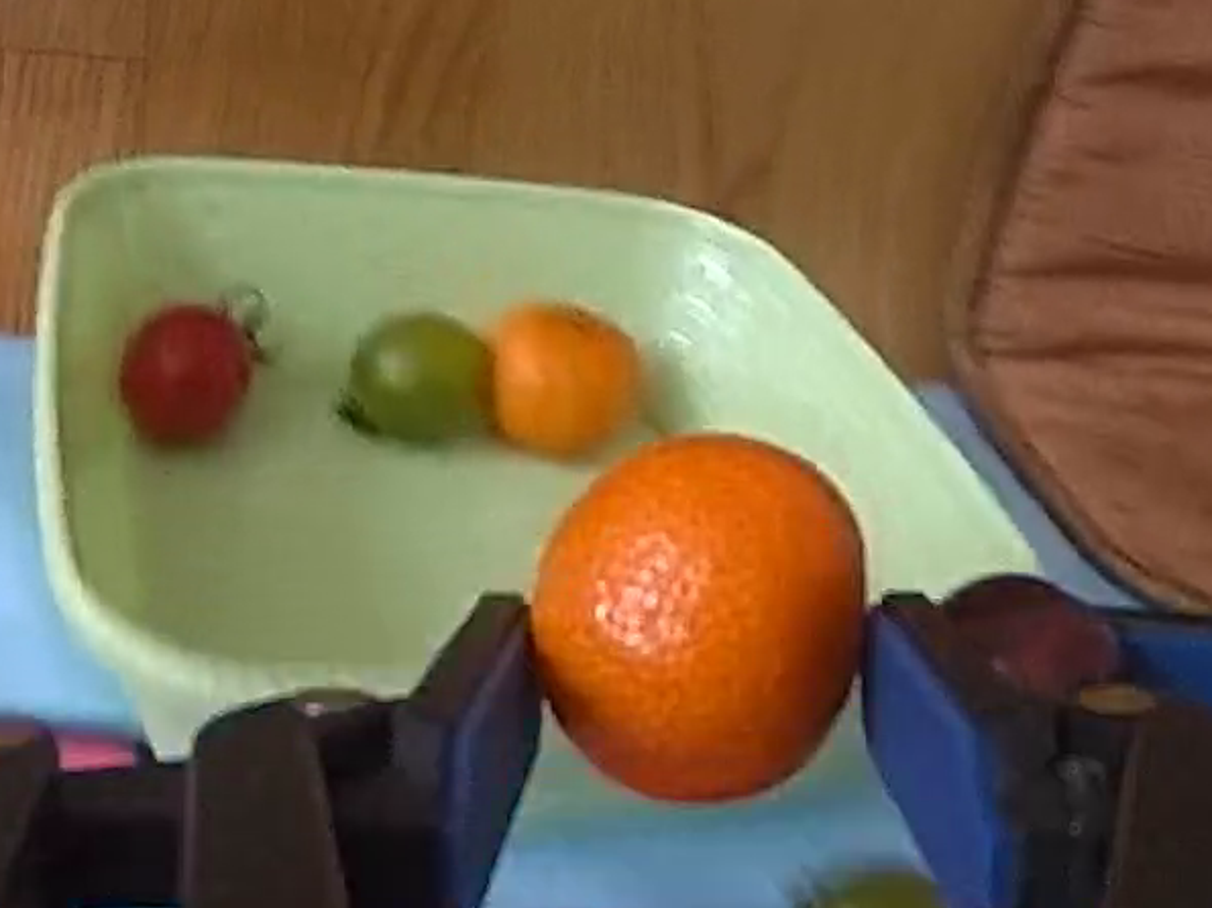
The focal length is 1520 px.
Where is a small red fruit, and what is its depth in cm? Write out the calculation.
Position in the image: (194, 361)
Edges: (189, 304), (189, 446)
Size in pixels = 446 - 304 = 142 px
Real size ~ 3.0 cm
Depth = focal length * real size / size in pixels = 1520 * 3.0 / 142 = 32.1 cm
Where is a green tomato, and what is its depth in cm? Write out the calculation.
Position in the image: (420, 381)
Edges: (348, 376), (486, 381)
Size in pixels = sqrt((486 - 348)**2 + (381 - 376)**2) = 138 px
Real size ~ 3.1 cm
Depth = focal length * real size / size in pixels = 1520 * 3.1 / 138 = 34.1 cm
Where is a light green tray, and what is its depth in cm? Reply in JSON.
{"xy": [284, 554], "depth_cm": 29.8}
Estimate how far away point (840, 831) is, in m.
0.274
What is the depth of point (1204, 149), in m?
0.455
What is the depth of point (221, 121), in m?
0.377
